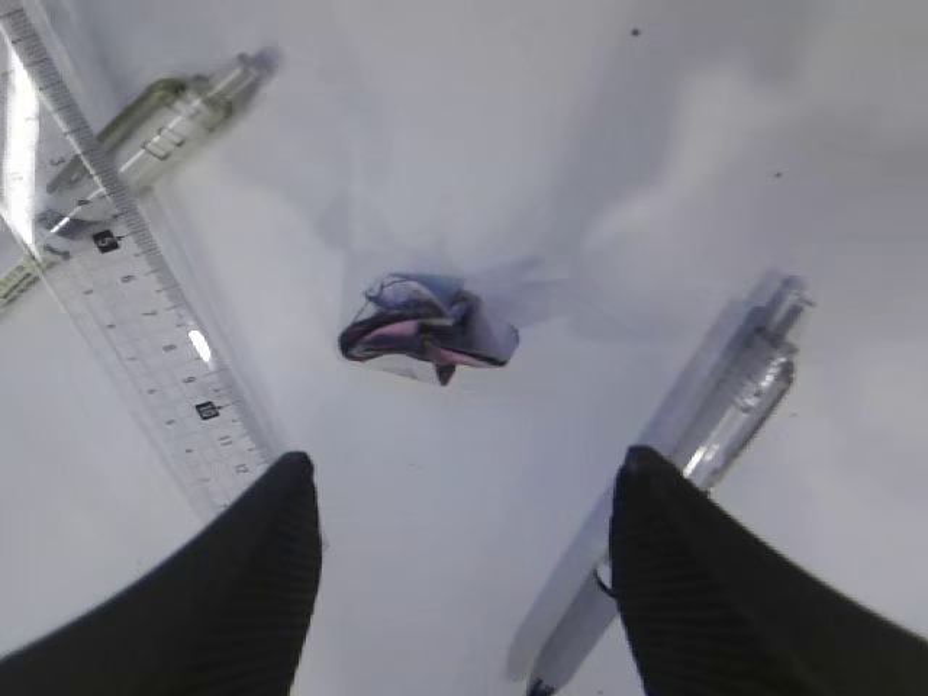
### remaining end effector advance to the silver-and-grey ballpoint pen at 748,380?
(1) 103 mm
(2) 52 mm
2

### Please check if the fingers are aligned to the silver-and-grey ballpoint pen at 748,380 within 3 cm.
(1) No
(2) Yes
1

